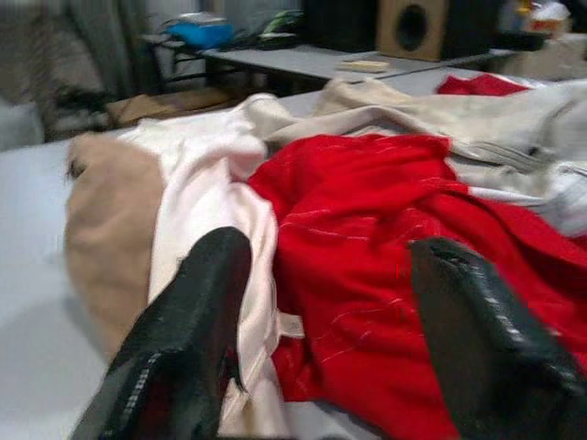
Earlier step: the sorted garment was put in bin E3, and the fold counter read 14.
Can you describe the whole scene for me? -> A pile of crumpled cloth or clothing in red, white, tan and grey lies on a light-coloured table, with two dark gripper fingers in front. Behind it is another table with a blue item and what looks like a wooden speaker box. The background is dim and a little blurry.
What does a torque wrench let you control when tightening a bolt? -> The amount of torque applied
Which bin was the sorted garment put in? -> Bin E3
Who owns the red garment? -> The photo can't show that.
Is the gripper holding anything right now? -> No, its two black fingers are open with nothing gripped between them, though they are close to the clothes.
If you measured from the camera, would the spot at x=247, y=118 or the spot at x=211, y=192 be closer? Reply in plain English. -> Going with the spot at x=211, y=192.
